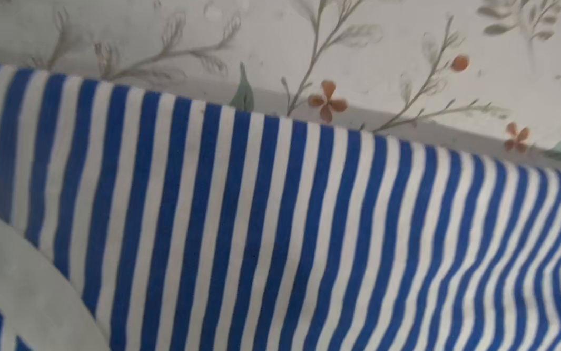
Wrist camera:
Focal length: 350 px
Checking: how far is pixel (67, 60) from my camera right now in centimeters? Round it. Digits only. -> 12
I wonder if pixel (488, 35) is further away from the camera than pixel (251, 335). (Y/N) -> Y.
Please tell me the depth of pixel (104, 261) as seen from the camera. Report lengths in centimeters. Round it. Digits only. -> 12
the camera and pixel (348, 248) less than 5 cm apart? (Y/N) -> N.
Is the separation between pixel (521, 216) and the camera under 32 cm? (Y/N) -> Y.
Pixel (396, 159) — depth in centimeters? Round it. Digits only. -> 13
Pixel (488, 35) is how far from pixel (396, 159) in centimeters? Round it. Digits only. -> 7
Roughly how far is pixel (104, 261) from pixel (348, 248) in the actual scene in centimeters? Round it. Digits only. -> 8
